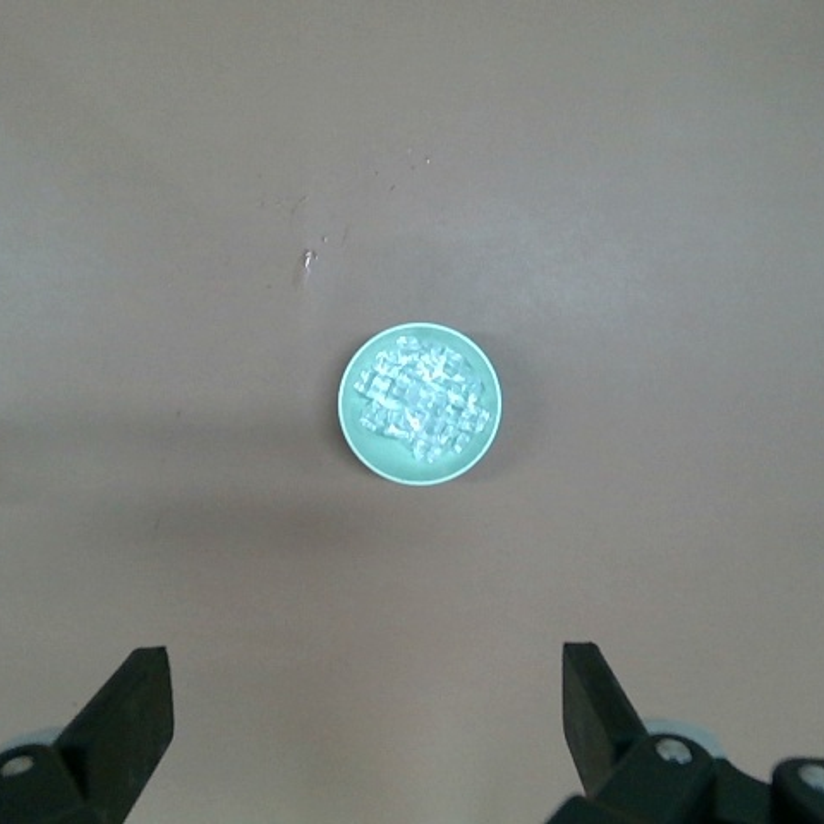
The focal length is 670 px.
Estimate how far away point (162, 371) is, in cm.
60.0
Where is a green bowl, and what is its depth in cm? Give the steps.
Location: (385, 455)
Opposite edges: (339, 404), (500, 404)
Span in the image = 500 - 339 = 161 px
Physical span ~ 13.6 cm
Depth = focal length * physical span / span in the image = 670 * 13.6 / 161 = 56.6 cm
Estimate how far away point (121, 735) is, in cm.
12.3
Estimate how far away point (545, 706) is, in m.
0.636
